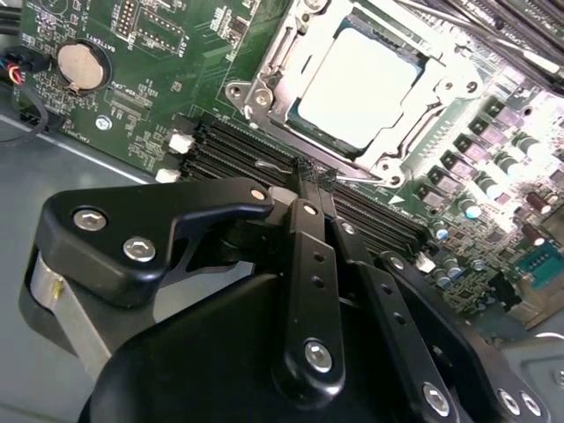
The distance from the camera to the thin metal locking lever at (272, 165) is 18cm.
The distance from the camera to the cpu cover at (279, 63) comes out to 15cm.
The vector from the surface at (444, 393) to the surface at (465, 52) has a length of 14cm.
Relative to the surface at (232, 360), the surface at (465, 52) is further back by 9cm.
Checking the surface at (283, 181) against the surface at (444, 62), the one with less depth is the surface at (444, 62).
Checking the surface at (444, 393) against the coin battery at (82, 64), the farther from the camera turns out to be the coin battery at (82, 64).
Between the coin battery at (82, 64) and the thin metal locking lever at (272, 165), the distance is 10cm.
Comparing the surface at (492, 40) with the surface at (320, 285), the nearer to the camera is the surface at (320, 285).
